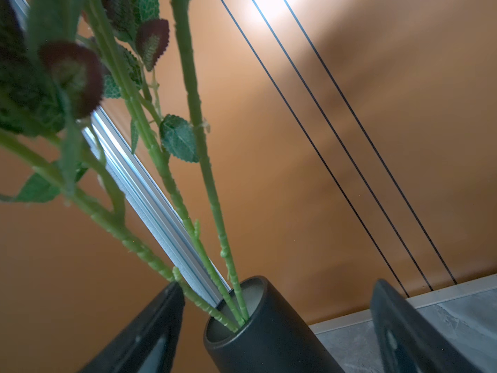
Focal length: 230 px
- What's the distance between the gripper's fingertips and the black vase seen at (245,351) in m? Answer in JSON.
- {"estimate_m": 0.127}
